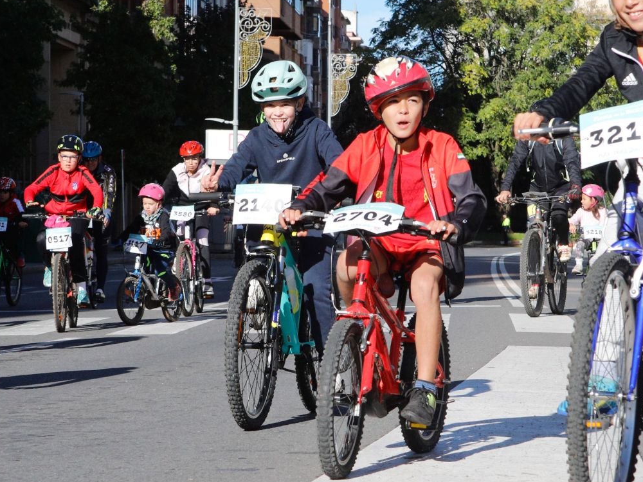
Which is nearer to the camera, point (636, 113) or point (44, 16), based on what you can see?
point (636, 113)

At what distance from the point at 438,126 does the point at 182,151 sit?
55826 millimetres

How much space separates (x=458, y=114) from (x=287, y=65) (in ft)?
215

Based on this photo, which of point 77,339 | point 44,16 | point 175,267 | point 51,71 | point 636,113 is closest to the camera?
point 636,113

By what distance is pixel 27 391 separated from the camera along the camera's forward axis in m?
9.18

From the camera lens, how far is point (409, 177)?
6365 mm

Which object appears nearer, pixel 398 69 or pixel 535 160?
pixel 398 69

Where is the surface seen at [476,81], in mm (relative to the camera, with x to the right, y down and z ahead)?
(6898, -7117, 71736)

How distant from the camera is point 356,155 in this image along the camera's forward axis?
6.46m

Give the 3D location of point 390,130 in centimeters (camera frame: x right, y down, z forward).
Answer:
(27, -44, 638)

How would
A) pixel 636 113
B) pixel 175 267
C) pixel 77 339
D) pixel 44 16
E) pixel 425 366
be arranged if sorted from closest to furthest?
pixel 636 113 → pixel 425 366 → pixel 77 339 → pixel 175 267 → pixel 44 16

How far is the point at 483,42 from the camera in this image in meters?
72.8

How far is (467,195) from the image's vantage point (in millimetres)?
6164

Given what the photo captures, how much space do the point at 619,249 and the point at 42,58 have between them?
1154 inches

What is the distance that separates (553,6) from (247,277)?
65129 millimetres

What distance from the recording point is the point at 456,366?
10.9 meters

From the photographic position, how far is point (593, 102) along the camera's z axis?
64.7m

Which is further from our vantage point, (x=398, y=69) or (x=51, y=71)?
(x=51, y=71)

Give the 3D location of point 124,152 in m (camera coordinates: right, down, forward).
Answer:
(-5.54, -2.49, 44.76)

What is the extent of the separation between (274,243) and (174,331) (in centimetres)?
715

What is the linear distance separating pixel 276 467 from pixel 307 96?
2.60 metres

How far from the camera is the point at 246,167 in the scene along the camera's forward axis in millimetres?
8292

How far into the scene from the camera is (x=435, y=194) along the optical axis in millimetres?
6314
